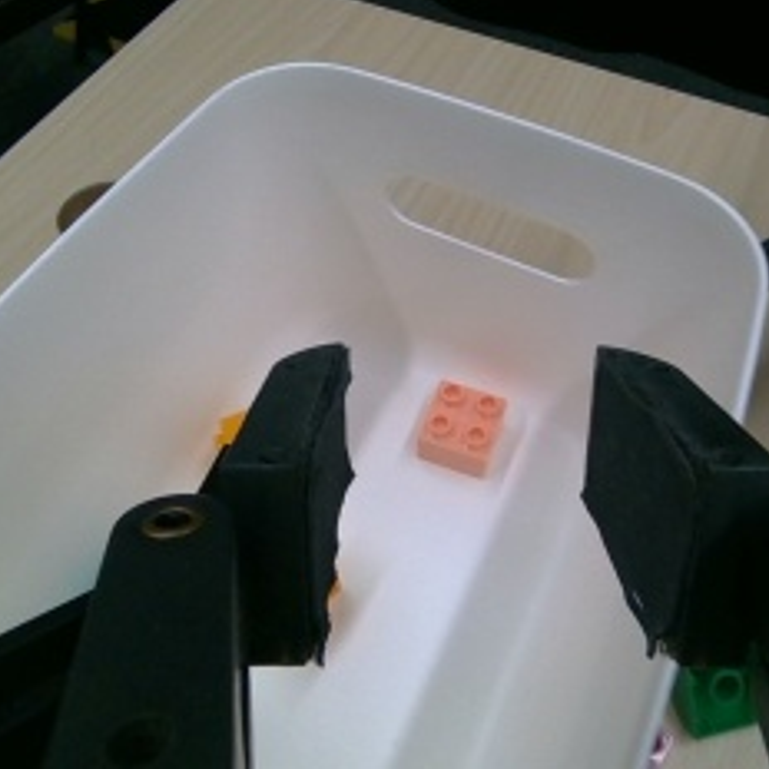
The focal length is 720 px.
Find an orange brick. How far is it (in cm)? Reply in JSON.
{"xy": [462, 422], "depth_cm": 31.1}
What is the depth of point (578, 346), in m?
0.293
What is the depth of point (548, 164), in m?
0.231
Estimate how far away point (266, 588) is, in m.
0.077
